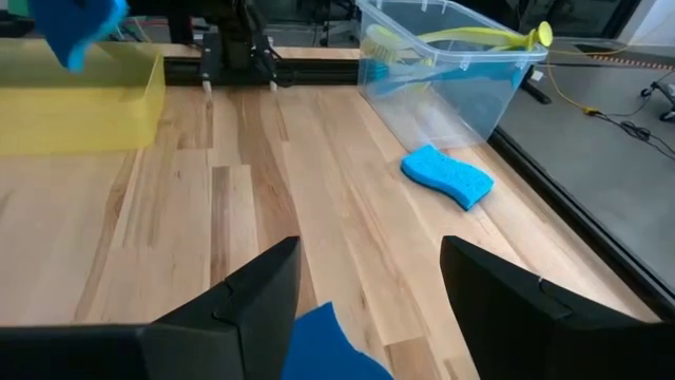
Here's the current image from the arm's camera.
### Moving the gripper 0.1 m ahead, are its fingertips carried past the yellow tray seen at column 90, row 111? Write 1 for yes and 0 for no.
0

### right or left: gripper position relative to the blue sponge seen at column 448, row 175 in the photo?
Left

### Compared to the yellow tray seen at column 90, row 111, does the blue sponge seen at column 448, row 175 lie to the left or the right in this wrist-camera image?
Right

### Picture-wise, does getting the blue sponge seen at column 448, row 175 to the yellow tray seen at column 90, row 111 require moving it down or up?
Up

